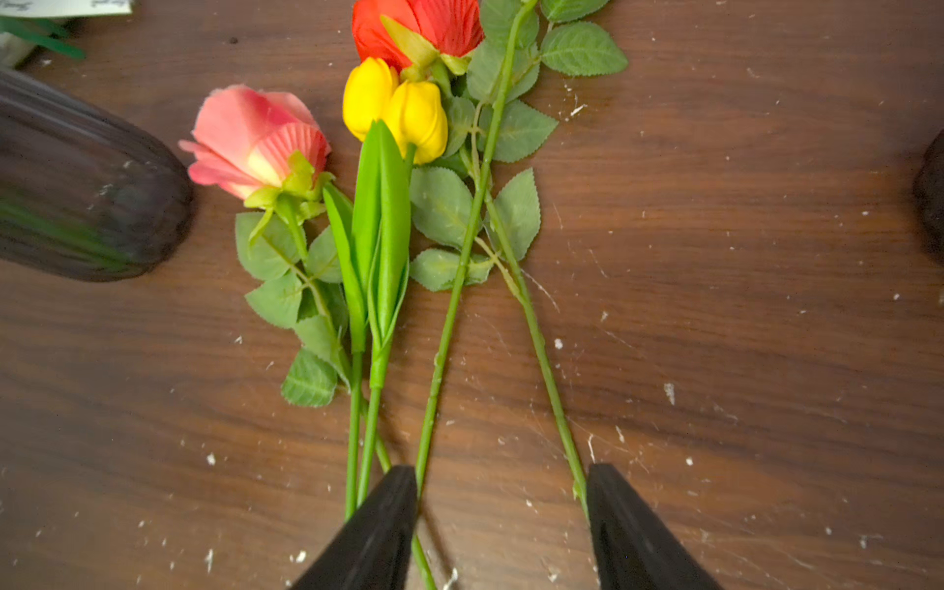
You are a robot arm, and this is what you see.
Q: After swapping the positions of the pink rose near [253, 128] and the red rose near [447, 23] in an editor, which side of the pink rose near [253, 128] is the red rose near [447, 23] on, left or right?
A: left
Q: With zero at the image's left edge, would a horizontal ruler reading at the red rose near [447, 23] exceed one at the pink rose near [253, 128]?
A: yes
